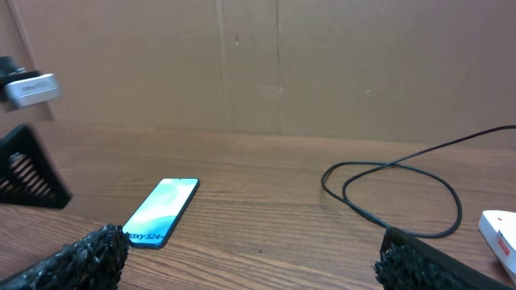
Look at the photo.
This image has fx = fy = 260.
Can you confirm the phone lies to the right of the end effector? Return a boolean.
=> false
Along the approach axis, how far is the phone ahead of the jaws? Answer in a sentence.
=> It's 8.5 in.
